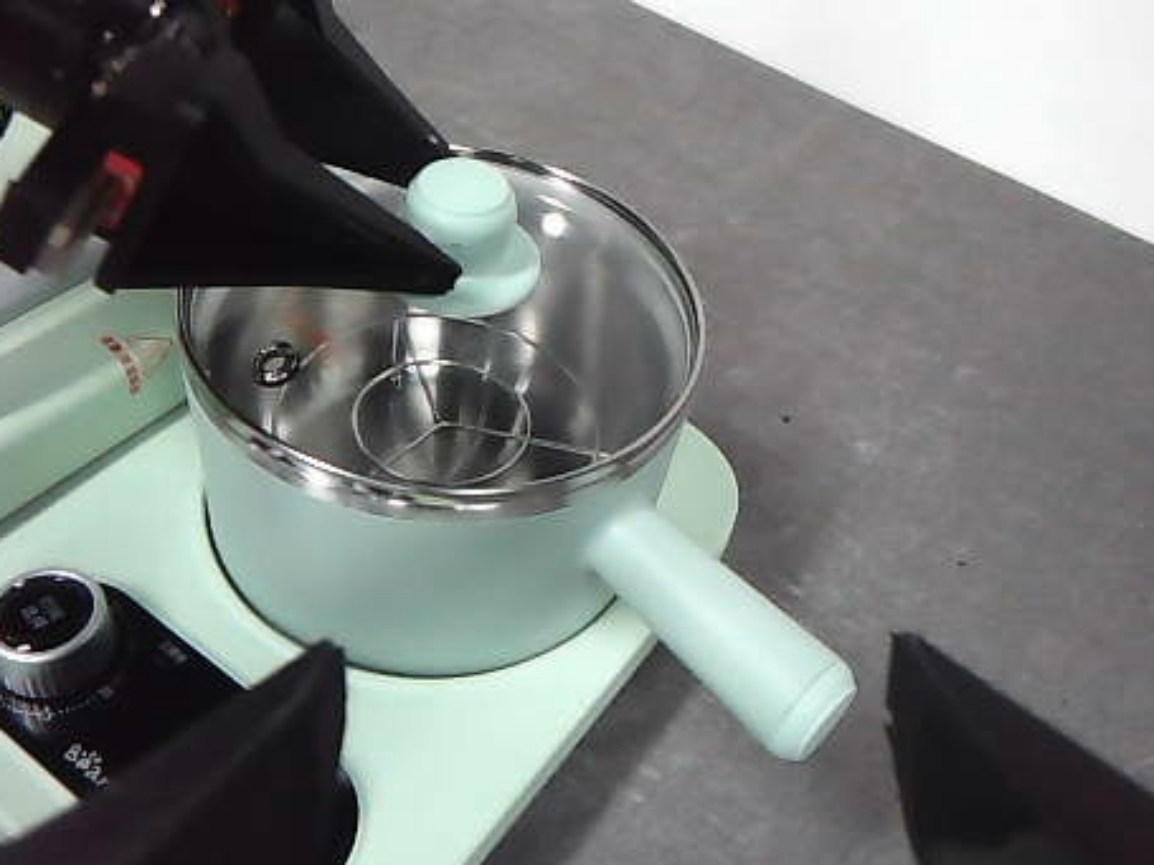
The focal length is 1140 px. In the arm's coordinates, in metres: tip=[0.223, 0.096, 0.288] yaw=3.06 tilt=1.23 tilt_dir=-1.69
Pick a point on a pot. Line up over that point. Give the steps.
Pot: at (434, 506)
Going straight down, the gripper lands: below the image
Error right in the image ≈ -0.034 m
Error up in the image ≈ 0.132 m
Image right, in the arm's axes = (cos(yaw), sin(yaw)) = (cos(3.06), sin(3.06)) = (-0.997, 0.082)
Image up, in the arm's axes = (-sin(yaw), cos(yaw)) = (-0.082, -0.997)
Move = error right × image right + error up × image up = -0.034 × (-0.997, 0.082) + 0.132 × (-0.082, -0.997) = (0.023, -0.134) m
Goal = tip + move = (0.223, 0.096) + (0.023, -0.134) = (0.246, -0.038) m
Length of the move = √(0.023² + (-0.134)²) = 0.136 m
Lined up before the move (within 0.02 m)? 0.136 ≥ 0.02, so no
